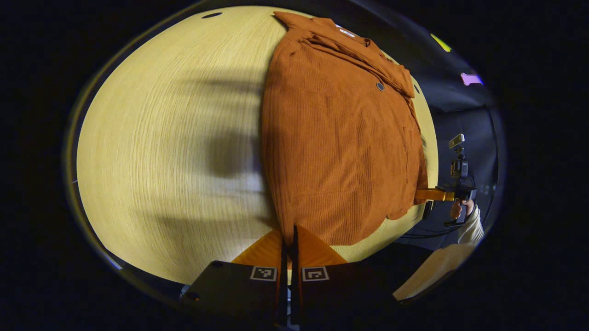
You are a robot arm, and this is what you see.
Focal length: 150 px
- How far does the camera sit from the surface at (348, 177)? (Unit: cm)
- 18.0 cm
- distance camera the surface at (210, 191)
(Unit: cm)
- 12.2 cm
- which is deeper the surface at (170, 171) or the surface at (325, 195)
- the surface at (325, 195)
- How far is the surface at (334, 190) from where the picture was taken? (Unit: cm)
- 17.0 cm
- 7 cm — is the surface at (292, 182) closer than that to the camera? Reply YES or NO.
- NO
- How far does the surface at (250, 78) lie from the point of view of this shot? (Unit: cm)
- 13.0 cm
